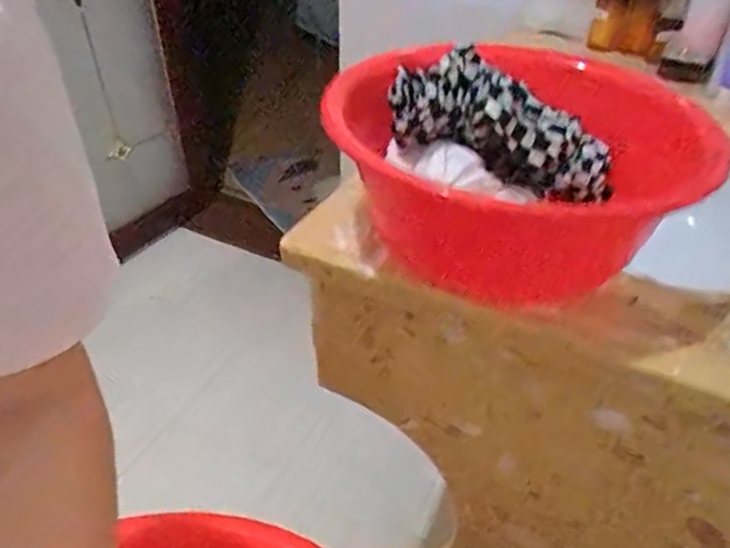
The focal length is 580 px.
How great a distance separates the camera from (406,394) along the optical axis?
1.962 feet

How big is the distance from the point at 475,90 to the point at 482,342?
219 mm

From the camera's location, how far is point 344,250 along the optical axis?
517 millimetres

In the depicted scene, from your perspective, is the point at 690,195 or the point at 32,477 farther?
the point at 690,195

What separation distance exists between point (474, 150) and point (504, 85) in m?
0.065

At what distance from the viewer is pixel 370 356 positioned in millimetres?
582

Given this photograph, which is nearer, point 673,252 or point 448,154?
point 448,154

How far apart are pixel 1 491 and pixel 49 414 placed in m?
0.049

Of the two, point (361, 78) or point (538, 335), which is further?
point (361, 78)

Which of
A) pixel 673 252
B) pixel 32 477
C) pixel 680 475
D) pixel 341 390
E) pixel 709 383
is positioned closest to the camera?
pixel 32 477

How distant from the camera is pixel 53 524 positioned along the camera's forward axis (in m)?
0.359

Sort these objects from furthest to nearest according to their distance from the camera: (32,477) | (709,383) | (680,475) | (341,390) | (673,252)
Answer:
(673,252)
(341,390)
(680,475)
(709,383)
(32,477)

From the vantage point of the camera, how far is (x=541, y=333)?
44.8 cm

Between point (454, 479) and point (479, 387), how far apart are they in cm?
16.7

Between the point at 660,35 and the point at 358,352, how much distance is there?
711 millimetres

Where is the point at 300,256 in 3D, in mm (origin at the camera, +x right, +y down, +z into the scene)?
(-57, -16, 522)

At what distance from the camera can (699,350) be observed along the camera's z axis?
428 millimetres

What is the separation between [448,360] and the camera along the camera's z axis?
53.6 cm

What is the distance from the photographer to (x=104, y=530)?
14.44 inches

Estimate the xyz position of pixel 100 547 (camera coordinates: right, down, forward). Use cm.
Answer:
(-16.1, 16.7, 36.3)

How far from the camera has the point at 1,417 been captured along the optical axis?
356 millimetres

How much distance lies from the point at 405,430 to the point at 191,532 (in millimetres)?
234

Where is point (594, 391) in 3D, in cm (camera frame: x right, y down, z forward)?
(18.8, 9.6, 46.2)
